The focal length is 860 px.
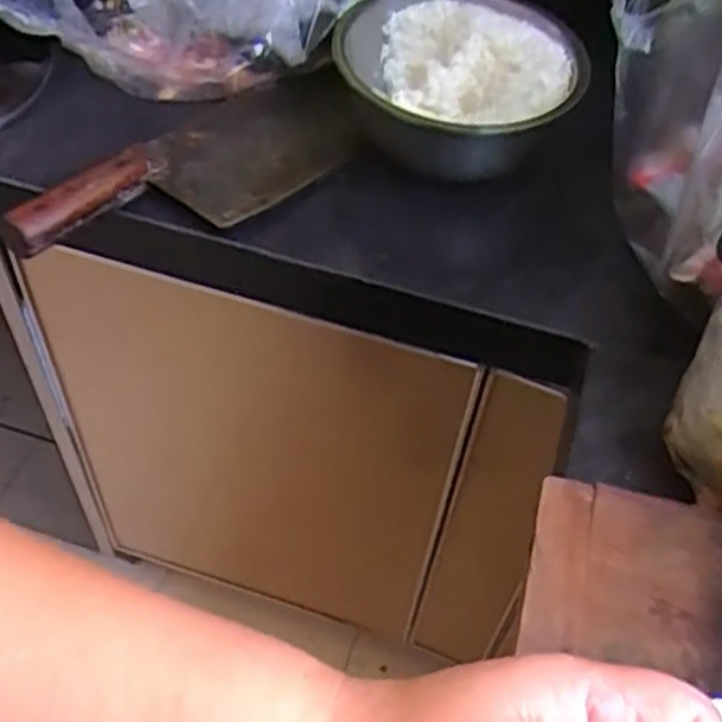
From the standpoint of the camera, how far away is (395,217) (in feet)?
2.139

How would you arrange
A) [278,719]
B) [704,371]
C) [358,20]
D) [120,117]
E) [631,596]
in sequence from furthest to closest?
[120,117] → [358,20] → [704,371] → [631,596] → [278,719]

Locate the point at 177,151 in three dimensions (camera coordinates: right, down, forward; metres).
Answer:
(-0.135, -0.155, 0.636)

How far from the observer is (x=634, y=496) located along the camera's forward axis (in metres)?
0.466

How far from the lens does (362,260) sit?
63.9cm

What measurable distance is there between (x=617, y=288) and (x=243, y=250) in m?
0.288

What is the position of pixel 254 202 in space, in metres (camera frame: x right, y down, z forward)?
(-0.077, -0.115, 0.623)

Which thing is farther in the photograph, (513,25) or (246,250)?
(513,25)

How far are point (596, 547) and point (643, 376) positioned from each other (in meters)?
0.219

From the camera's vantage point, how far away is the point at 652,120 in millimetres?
576

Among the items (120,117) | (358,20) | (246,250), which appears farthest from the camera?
(120,117)

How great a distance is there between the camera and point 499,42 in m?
0.667

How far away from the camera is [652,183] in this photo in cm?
60.9

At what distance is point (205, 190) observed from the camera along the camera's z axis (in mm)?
626

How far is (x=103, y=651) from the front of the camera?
0.241 metres

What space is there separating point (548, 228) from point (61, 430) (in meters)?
0.609

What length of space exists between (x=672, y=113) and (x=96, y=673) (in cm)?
50.5

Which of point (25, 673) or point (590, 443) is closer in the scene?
point (25, 673)

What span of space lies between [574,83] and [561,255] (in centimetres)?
12.8

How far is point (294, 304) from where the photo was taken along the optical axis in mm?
662

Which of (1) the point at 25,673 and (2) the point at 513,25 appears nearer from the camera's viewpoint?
(1) the point at 25,673

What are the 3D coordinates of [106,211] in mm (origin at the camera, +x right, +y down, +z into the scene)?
(-175, -102, 592)

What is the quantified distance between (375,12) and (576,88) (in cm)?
17.2
